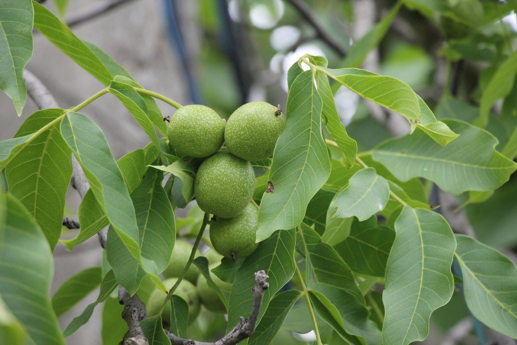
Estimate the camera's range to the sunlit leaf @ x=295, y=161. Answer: 49.8 centimetres
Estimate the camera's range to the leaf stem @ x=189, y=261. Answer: 54.0 centimetres
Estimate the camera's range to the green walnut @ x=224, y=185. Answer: 51.2 centimetres
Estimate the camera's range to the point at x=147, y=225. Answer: 51.8 centimetres
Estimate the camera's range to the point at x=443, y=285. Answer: 51.3 centimetres
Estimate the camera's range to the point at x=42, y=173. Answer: 52.5 centimetres
